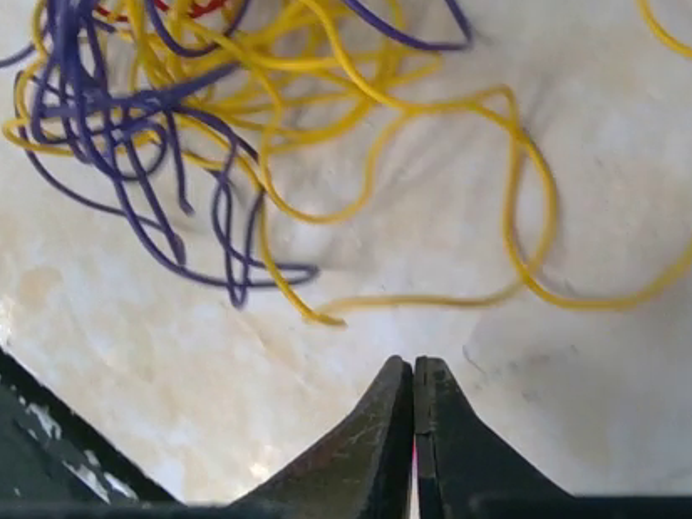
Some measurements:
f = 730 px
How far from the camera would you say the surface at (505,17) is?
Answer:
~0.160m
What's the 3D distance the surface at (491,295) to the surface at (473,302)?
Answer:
~0.005m
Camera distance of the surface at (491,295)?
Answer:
~0.167m
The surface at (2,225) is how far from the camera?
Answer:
~0.262m
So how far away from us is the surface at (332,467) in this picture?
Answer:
~0.088m
